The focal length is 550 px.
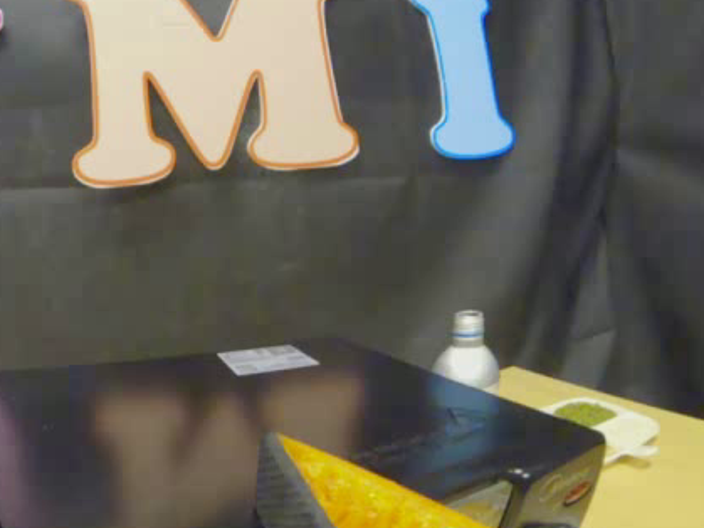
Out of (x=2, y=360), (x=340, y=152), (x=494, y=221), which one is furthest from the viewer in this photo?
(x=494, y=221)

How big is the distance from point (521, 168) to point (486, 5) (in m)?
0.301

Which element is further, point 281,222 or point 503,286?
point 503,286

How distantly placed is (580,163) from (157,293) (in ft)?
2.436

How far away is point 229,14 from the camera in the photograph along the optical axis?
0.611 m

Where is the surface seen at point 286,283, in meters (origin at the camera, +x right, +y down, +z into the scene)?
(-0.079, 0.027, 0.665)

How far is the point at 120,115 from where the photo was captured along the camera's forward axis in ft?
1.835

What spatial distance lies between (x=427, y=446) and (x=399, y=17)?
0.711 meters

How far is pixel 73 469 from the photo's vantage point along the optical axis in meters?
0.154

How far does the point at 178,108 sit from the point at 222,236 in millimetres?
179

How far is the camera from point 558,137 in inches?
33.45

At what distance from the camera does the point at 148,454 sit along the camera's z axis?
17.3 cm

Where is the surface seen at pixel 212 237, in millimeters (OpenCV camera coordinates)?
(-160, -34, 619)

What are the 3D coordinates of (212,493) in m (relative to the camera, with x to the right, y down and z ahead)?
(-0.036, 0.081, 0.151)

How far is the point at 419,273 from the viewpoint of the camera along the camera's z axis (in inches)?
29.87

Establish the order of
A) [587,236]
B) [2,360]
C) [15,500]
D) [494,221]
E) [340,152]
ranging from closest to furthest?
1. [15,500]
2. [2,360]
3. [340,152]
4. [494,221]
5. [587,236]

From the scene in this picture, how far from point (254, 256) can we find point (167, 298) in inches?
4.63

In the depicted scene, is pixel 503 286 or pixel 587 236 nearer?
pixel 503 286

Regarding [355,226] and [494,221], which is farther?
[494,221]

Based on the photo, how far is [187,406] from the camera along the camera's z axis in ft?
0.724

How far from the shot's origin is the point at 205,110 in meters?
0.602

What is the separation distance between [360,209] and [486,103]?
29.1cm

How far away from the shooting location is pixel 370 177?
70.6 centimetres
